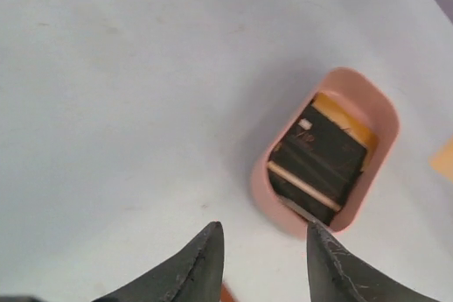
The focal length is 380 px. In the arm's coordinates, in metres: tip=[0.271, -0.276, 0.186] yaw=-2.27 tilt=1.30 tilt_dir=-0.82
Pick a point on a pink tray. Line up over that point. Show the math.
Pink tray: at (344, 85)
Going straight down, the gripper lands at: (177, 285)
Offset right in the picture ≈ 0.159 m
Offset up in the picture ≈ 0.218 m
Picture right, in the arm's axes = (cos(yaw), sin(yaw)) = (cos(-2.27), sin(-2.27)) = (-0.644, -0.765)
Picture up, in the arm's axes = (-sin(yaw), cos(yaw)) = (0.765, -0.644)
Move = offset right * picture right + offset up * picture up = 0.159 * (-0.644, -0.765) + 0.218 * (0.765, -0.644) = (0.064, -0.262) m
Target = tip + move = (0.271, -0.276) + (0.064, -0.262) = (0.335, -0.538) m
Length of the move = sqrt(0.064^2 + (-0.262)^2) = 0.270 m
Lined up to begin with (within 0.02 m)? 0.270 >= 0.02, so no
